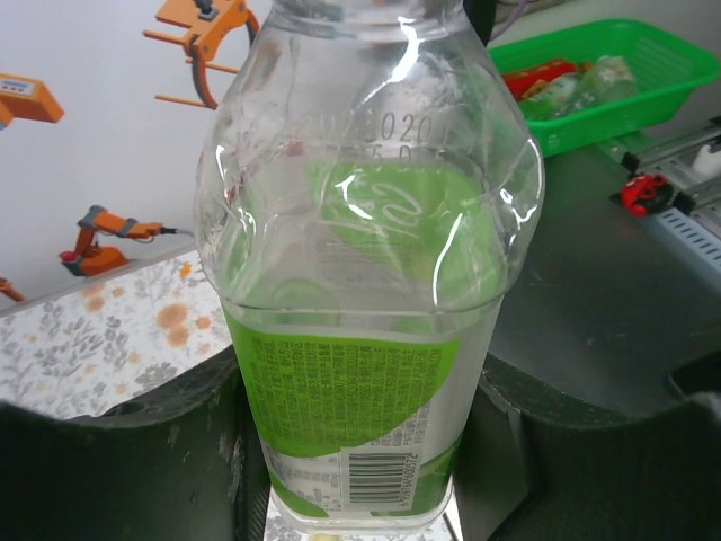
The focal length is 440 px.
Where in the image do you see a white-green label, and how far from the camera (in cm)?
(361, 281), 6.9 cm

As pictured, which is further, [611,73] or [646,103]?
[611,73]

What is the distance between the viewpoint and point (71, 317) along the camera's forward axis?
68.4cm

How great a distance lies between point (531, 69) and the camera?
2.740ft

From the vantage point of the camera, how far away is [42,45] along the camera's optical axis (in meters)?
0.536

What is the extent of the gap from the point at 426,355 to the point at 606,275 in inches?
24.52

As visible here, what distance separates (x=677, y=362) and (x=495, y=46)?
60.8 cm

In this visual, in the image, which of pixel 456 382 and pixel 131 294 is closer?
pixel 456 382

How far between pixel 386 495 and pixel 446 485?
19mm

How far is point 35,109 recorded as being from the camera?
0.583 m

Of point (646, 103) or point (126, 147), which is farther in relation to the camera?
point (646, 103)

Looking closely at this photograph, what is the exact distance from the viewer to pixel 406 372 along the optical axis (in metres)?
0.075

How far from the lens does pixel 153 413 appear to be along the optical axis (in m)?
0.070

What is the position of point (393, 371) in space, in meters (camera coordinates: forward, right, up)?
(0.075, 0.006, -0.017)

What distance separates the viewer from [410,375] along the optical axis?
0.248 ft

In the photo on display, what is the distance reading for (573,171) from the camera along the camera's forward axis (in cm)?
73.6

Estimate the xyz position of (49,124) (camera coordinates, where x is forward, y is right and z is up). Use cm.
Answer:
(60.1, -42.3, 20.2)

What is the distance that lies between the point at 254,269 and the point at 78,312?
75.1 centimetres
